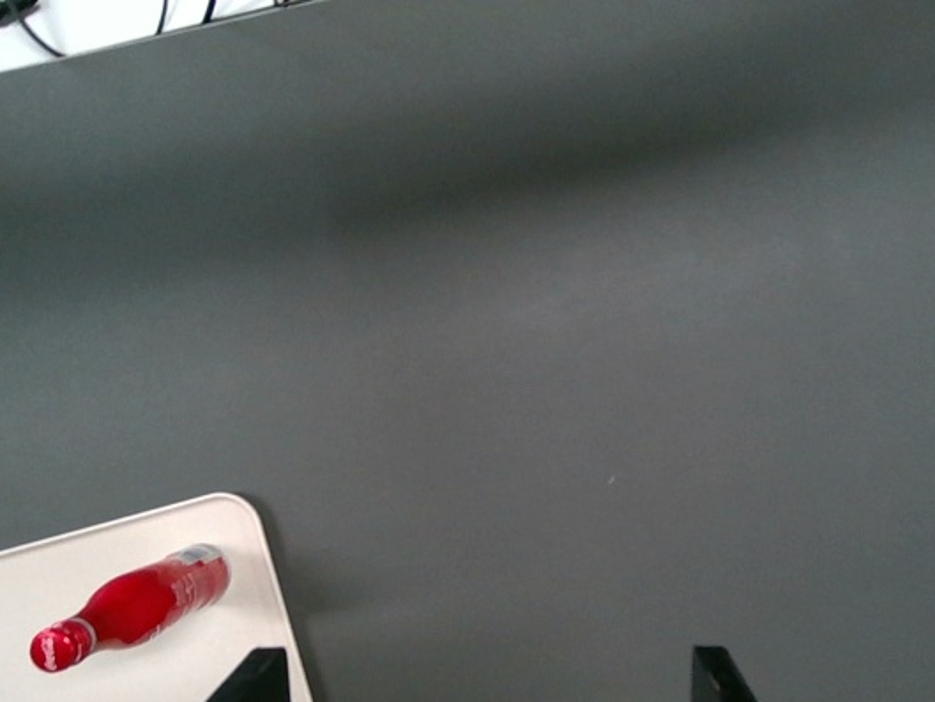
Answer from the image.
Q: Sideways distance, fingertips to the bottle?
A: Left: 25.4 cm
Q: 50 cm forward along the gripper axis — would that still leave it short of the bottle?
A: No
